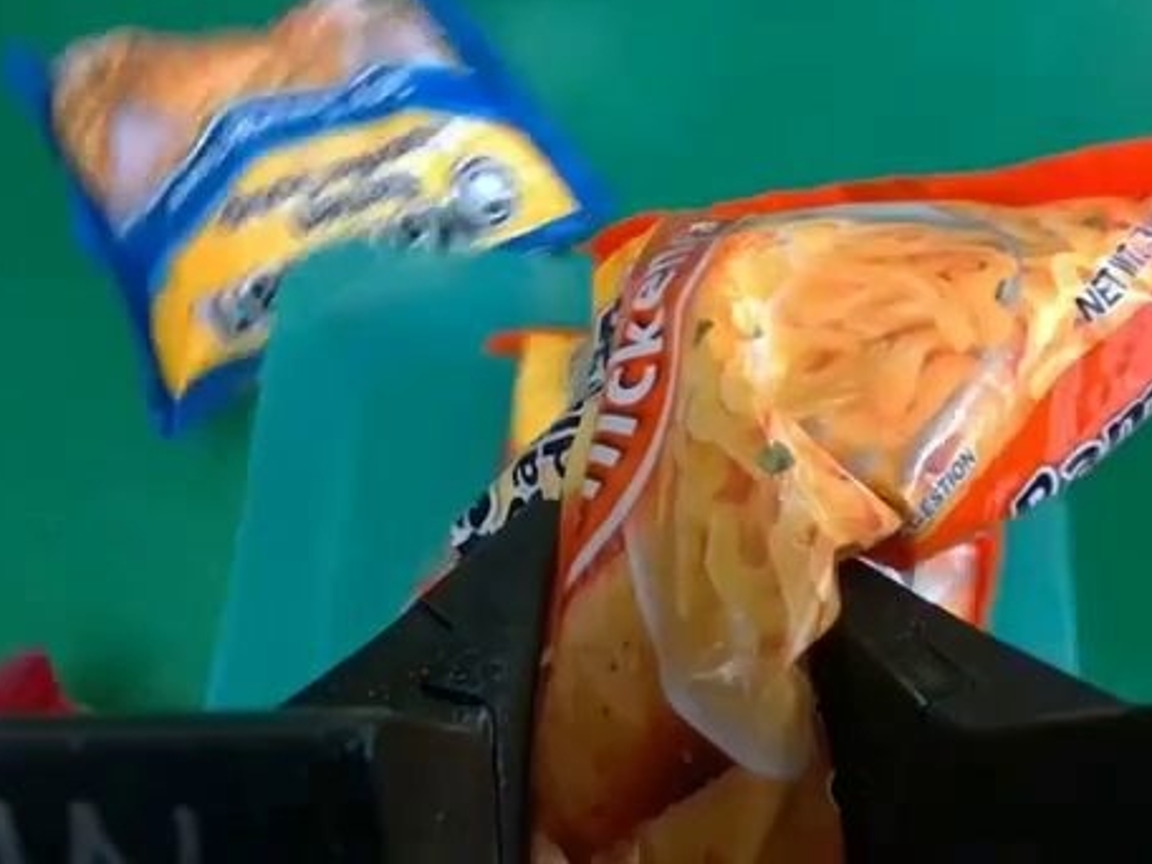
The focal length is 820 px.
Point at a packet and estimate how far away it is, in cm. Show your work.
Pixel: (329, 127)
Edge pixels: (90, 247), (503, 76)
Span in pixels = √((503 − 90)² + (247 − 76)²) = 447 px
Actual span ≈ 13.4 cm
Distance from the camera = focal length × actual span / span in pixels = 820 × 13.4 / 447 = 24.6 cm
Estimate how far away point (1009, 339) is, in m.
0.09
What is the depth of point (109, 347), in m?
0.25
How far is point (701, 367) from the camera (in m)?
0.08
